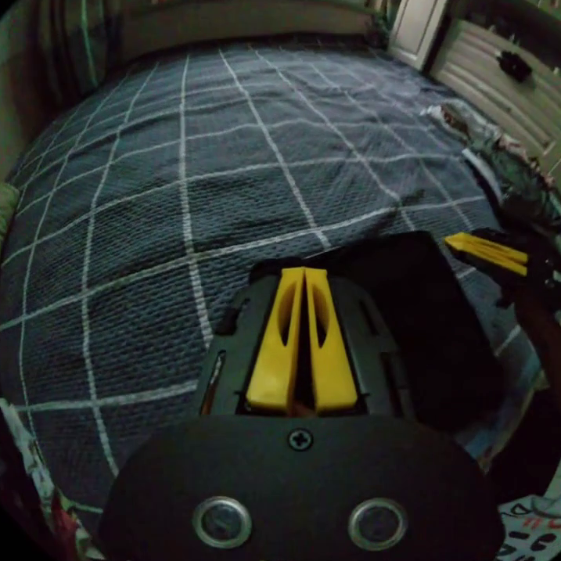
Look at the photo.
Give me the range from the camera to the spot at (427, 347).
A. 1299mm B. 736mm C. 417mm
C
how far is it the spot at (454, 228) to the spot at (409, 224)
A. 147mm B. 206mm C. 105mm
B
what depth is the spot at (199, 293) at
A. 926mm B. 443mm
B
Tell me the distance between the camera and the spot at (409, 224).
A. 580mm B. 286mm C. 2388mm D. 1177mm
A
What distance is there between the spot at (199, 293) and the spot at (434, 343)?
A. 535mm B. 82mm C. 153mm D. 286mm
A
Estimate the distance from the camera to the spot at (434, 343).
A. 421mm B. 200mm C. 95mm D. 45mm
A
